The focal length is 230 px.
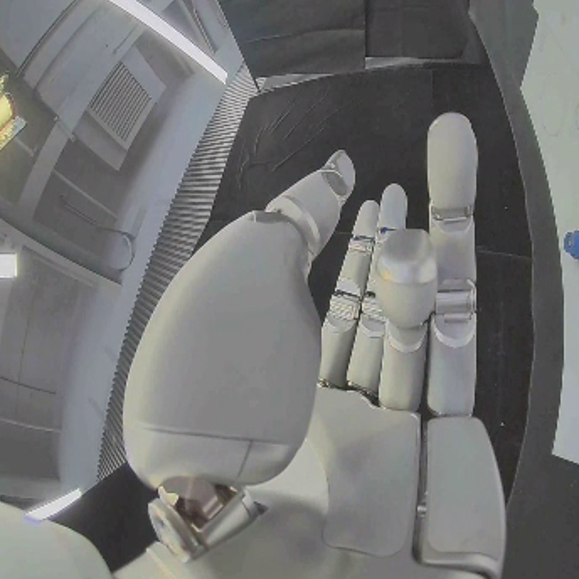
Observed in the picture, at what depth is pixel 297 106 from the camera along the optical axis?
3.655 feet

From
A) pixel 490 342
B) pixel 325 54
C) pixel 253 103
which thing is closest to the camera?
pixel 490 342

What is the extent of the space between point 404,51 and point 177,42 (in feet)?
4.95

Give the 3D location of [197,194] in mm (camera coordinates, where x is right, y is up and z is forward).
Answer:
(-570, 457, 1285)

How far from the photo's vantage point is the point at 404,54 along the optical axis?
950 mm

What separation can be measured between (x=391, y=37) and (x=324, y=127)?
2.193 feet

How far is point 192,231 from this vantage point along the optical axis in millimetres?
1207

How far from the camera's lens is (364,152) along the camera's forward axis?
0.88 m

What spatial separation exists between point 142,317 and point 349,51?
1.76 m

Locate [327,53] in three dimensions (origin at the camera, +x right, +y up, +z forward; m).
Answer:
(0.213, 1.100, 1.022)

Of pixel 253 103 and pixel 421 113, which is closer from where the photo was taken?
pixel 421 113

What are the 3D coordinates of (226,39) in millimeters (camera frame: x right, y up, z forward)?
(-792, 2337, 1974)

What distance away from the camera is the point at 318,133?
99.6 cm

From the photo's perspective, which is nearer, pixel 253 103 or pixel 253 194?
pixel 253 194

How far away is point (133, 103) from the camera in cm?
140.3

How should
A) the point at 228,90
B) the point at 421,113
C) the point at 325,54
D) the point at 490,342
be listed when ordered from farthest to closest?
the point at 228,90
the point at 325,54
the point at 421,113
the point at 490,342

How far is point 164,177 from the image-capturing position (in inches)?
59.53

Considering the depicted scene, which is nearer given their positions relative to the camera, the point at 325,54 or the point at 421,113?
the point at 421,113

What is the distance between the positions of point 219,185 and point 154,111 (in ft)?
4.42

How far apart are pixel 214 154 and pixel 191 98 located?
98.2 centimetres

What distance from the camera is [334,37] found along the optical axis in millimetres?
943

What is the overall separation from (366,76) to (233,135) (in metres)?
0.88

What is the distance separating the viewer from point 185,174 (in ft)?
4.65
